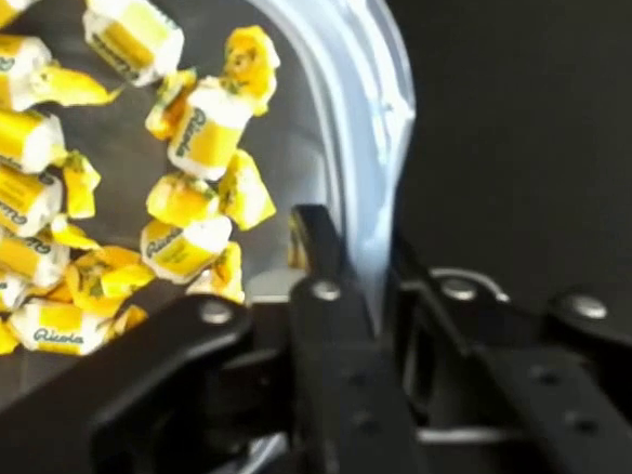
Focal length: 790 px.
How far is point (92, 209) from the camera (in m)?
0.197
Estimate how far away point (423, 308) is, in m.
0.126
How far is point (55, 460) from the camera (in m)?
0.091
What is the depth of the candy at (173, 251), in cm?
19.3
